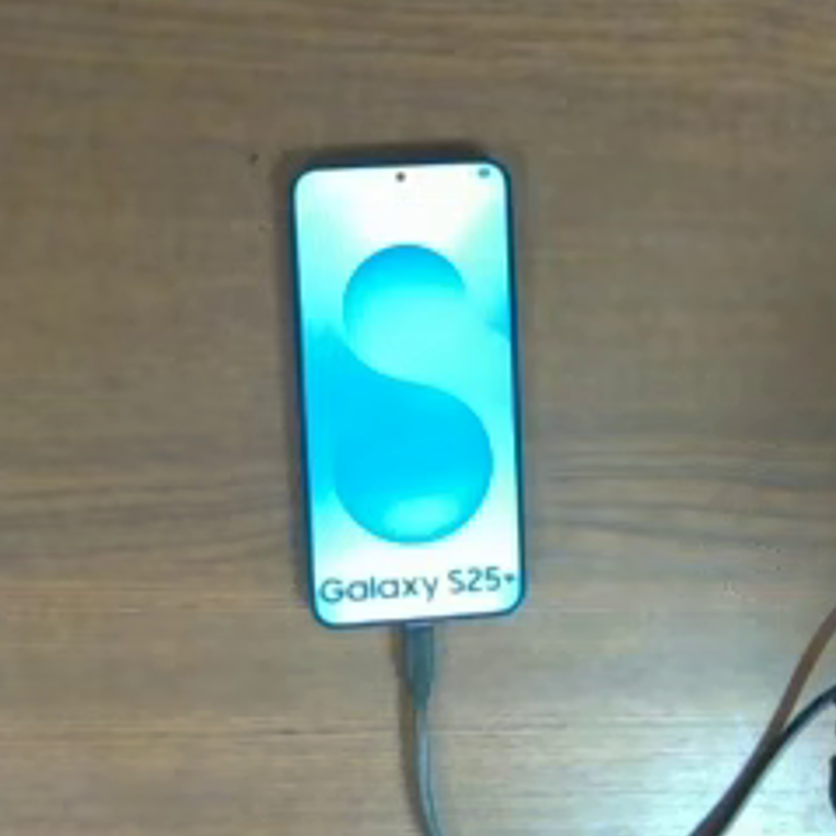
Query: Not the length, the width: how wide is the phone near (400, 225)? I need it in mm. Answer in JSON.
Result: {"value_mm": 73}
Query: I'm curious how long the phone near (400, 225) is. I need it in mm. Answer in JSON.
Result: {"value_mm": 158}
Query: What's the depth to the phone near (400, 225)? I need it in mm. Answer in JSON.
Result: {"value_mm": 385}
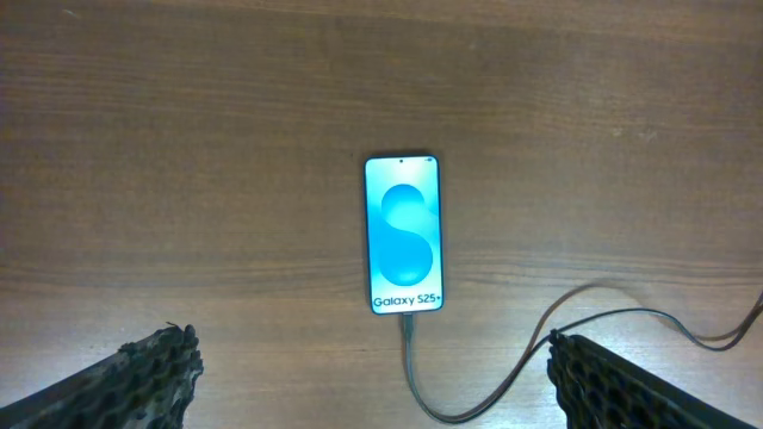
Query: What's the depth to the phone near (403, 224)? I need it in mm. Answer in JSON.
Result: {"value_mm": 389}
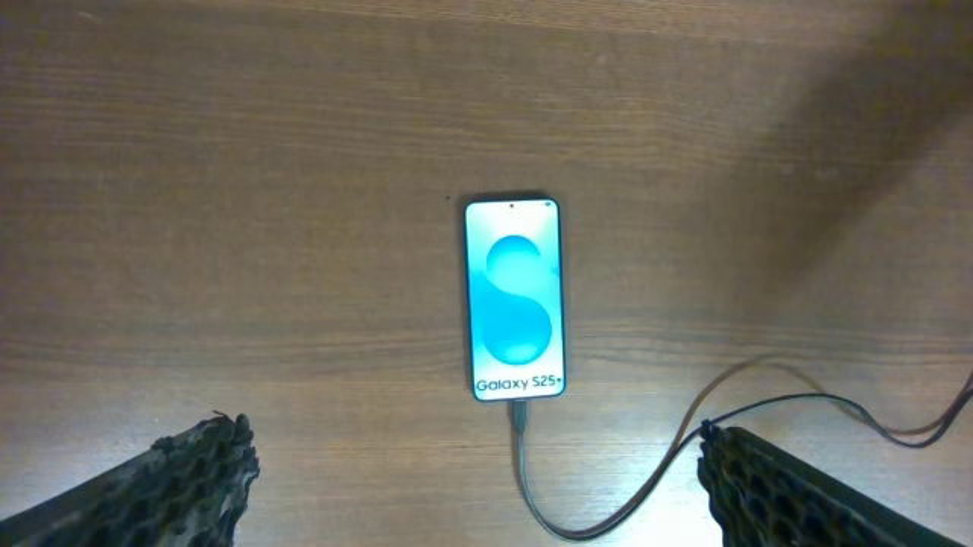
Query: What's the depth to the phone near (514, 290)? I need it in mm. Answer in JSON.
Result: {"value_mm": 389}
